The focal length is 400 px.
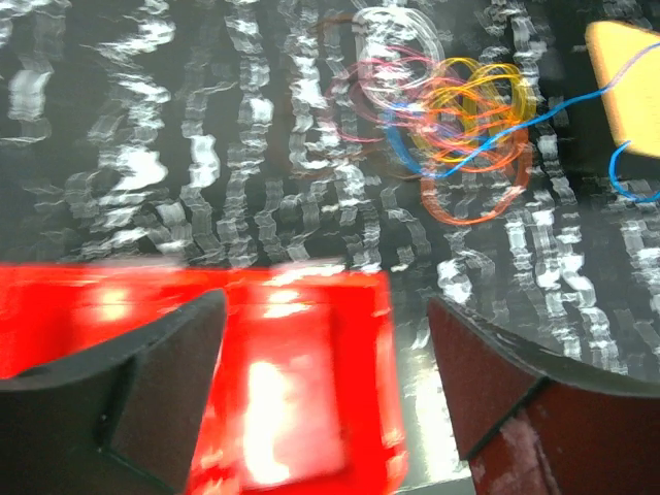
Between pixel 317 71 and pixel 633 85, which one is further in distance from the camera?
pixel 633 85

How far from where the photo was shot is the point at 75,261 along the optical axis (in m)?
0.310

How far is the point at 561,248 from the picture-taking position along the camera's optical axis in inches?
18.58

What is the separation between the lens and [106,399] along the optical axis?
2.66 inches

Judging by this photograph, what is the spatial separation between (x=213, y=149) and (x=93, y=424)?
1.107ft

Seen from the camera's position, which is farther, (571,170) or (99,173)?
(571,170)

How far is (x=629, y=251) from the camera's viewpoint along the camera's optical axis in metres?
0.509

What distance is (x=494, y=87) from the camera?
512 mm

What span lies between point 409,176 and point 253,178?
167mm

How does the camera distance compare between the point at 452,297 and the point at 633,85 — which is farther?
the point at 633,85

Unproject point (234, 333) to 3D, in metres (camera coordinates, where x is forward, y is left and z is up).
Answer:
(0.328, 0.079, -0.067)

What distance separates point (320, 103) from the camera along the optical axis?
0.420 meters

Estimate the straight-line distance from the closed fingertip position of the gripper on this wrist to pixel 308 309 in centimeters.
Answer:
20.8

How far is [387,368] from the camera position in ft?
0.931

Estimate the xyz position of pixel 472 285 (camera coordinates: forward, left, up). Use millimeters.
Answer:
(419, -147, -35)

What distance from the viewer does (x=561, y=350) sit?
0.433 m

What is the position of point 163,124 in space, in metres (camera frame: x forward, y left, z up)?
(0.361, 0.152, 0.115)

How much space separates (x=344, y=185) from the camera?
40.3 centimetres

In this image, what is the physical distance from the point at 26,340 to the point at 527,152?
0.532m

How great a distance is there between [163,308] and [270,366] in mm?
97

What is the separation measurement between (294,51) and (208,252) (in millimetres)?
240

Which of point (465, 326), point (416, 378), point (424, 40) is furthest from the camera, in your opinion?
point (424, 40)

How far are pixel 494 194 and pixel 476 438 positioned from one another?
407mm

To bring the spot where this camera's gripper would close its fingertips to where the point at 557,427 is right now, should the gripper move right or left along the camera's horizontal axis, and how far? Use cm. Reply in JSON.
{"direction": "right", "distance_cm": 4.0}

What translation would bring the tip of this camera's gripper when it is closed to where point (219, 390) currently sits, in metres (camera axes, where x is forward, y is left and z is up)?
(0.161, 0.085, -0.088)

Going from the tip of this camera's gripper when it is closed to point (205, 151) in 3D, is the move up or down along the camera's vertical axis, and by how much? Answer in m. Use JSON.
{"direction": "up", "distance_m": 0.111}

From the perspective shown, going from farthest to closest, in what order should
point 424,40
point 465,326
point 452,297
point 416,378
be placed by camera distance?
point 424,40, point 452,297, point 416,378, point 465,326
